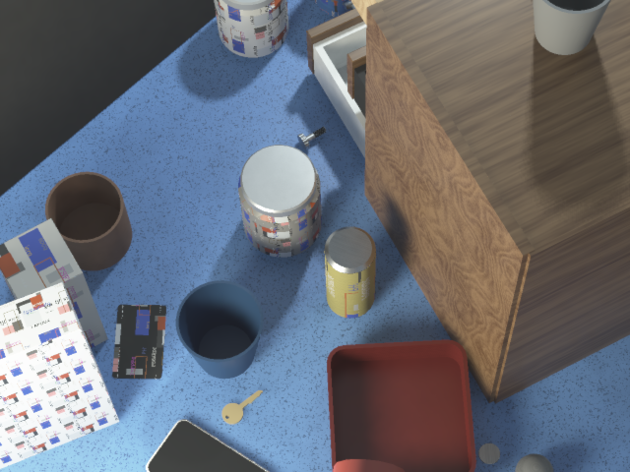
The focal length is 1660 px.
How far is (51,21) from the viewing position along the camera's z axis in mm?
2060

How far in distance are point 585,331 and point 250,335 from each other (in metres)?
0.361

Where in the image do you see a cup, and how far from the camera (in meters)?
[220, 327], 1.812 meters

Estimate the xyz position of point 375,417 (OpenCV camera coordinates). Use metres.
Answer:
(0.065, 0.194, 1.766)

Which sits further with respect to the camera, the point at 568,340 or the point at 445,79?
the point at 568,340

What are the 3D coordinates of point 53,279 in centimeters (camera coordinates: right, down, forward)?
(-25.9, 4.3, 164.1)

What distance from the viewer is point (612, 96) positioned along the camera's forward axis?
4.837 feet

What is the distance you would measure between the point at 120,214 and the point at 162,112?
187mm

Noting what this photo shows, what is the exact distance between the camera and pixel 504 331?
158.1 centimetres

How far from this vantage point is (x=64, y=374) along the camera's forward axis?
1600 millimetres

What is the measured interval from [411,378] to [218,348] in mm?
213

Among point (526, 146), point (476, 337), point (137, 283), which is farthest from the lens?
point (137, 283)

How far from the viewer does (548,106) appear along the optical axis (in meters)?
1.472

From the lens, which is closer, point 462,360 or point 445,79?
point 445,79

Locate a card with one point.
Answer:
(139, 341)

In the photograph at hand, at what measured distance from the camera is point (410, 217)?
5.655ft

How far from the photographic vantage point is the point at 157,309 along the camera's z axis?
5.990 feet

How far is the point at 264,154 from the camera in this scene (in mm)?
1771

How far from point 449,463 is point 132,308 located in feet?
1.271
